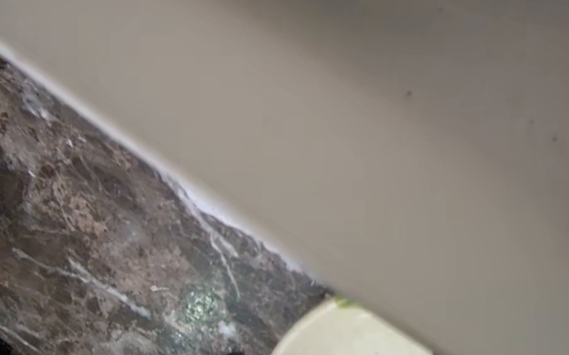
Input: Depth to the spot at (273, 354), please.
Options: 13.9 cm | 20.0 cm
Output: 13.9 cm
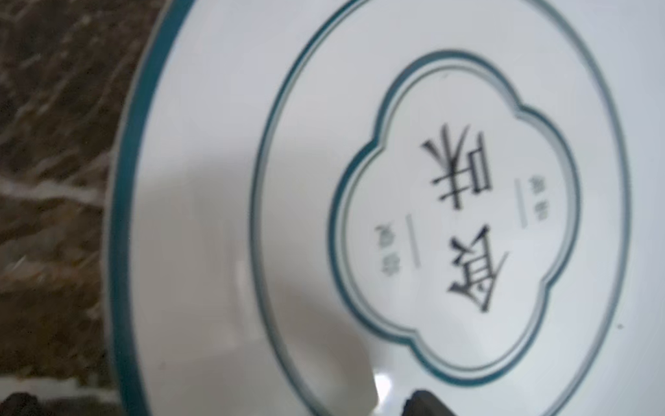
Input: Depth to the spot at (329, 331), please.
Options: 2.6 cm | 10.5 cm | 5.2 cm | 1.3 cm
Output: 10.5 cm
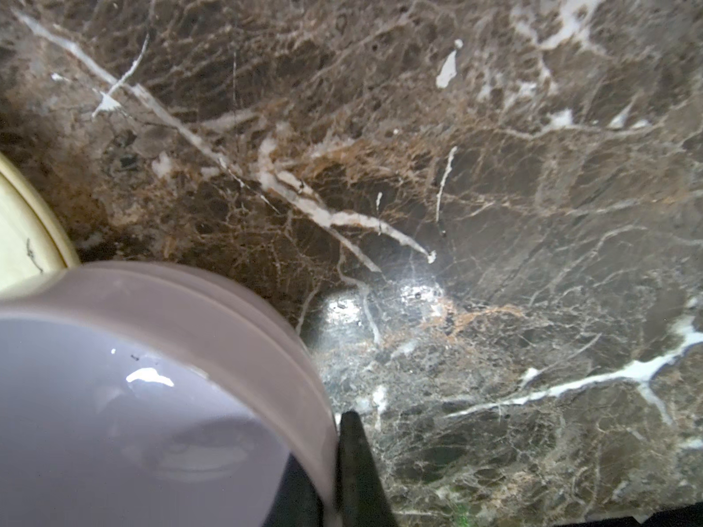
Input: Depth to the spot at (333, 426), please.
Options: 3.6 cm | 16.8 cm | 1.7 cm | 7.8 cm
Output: 7.8 cm
